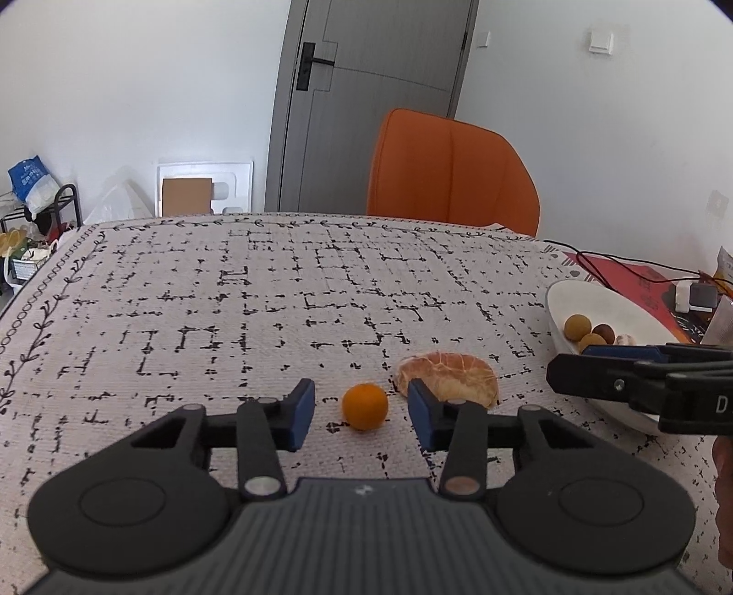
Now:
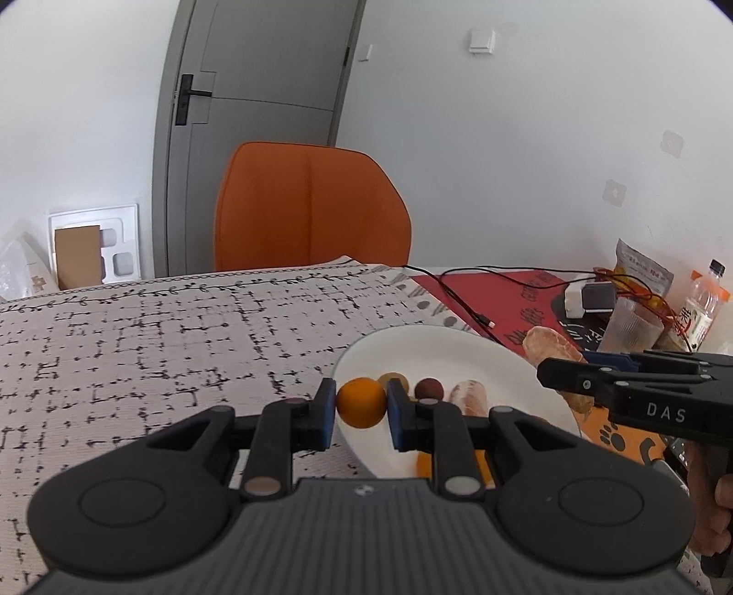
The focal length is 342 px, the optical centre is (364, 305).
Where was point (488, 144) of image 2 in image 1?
[607, 142]
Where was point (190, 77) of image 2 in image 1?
[312, 45]
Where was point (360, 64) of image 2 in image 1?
[478, 50]
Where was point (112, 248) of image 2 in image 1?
[223, 201]
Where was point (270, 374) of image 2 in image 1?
[478, 304]
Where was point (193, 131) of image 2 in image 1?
[314, 97]
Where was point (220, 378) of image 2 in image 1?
[436, 301]
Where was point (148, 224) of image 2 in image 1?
[262, 182]
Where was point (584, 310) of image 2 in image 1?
[690, 306]
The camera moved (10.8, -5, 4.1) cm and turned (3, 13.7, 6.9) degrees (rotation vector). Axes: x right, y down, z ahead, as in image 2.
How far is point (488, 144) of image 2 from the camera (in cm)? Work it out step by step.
Match in image 1: (607, 142)
Lens distortion: too large to triangulate
Depth ≈ 88.0 cm
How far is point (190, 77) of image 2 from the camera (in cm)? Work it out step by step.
Match in image 1: (312, 45)
Lens distortion: too large to triangulate
Depth ≈ 106.4 cm
